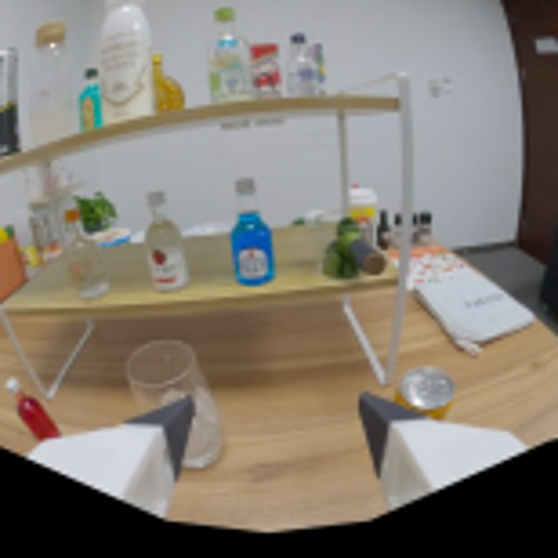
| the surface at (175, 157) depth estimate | 189 centimetres. |
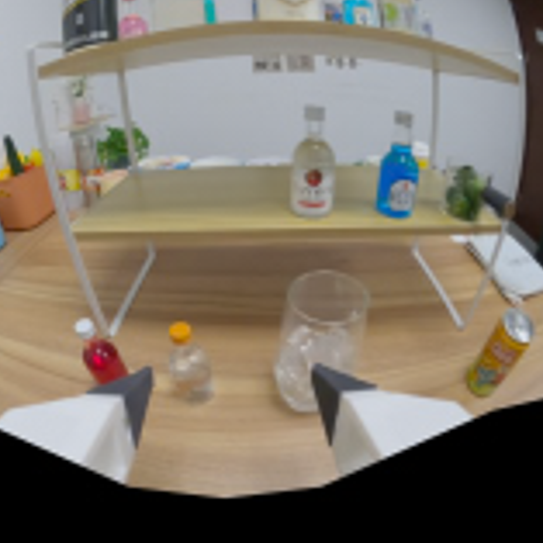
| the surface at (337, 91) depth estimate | 172 centimetres. |
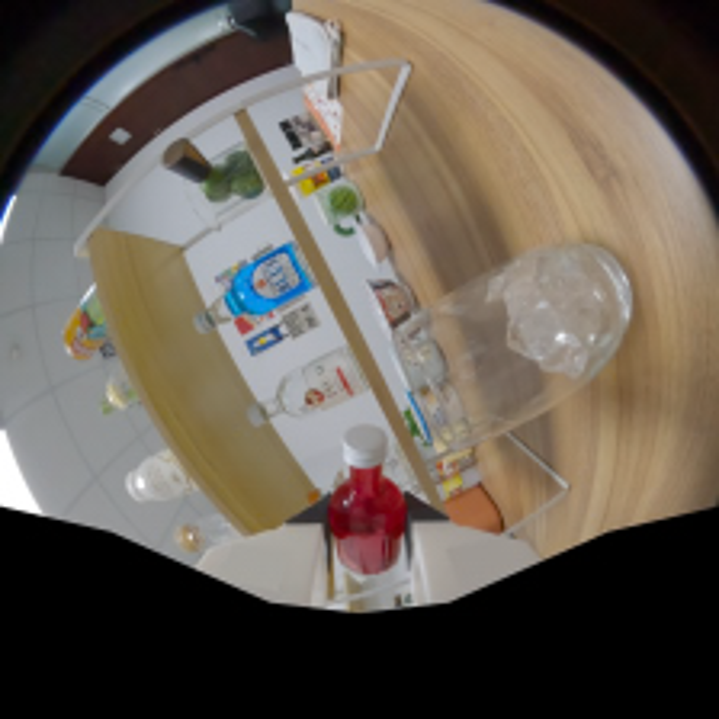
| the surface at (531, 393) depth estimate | 10 centimetres. |
